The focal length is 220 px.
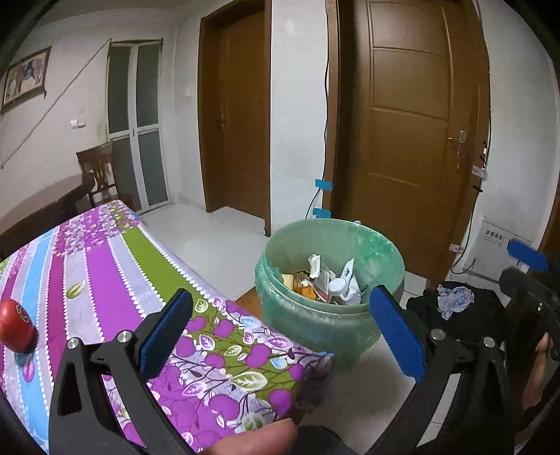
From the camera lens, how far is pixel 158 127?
194.8cm

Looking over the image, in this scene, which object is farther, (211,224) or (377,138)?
(211,224)

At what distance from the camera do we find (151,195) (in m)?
2.192

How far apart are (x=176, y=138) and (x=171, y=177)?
0.480 meters

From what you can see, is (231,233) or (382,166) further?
(231,233)

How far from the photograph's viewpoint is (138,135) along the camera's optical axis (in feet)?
5.919

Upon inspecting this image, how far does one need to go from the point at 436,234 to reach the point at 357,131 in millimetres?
851

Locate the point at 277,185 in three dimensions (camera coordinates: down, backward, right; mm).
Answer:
(-336, -1523, -31)

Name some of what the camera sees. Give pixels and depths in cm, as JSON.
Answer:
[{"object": "pale crumpled rag", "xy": [455, 299], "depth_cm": 82.8}]

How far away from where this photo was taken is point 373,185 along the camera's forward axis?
4.295 feet

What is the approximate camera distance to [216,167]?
2081 millimetres

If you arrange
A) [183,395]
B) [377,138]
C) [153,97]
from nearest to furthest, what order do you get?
[183,395]
[377,138]
[153,97]

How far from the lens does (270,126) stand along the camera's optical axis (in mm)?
1358

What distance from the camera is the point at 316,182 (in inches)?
51.59

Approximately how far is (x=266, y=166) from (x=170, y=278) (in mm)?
1387

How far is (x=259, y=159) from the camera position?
1810 mm

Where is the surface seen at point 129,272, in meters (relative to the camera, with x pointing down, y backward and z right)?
(0.057, -0.245, -0.217)

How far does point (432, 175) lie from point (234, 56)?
193.1 cm
